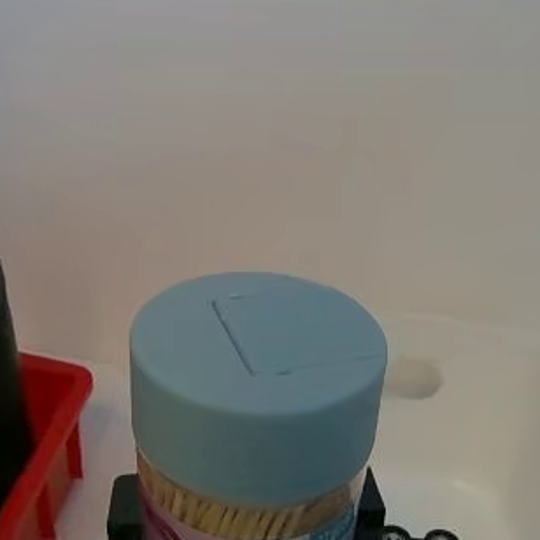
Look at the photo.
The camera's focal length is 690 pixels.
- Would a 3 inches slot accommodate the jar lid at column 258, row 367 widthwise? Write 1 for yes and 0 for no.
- 1
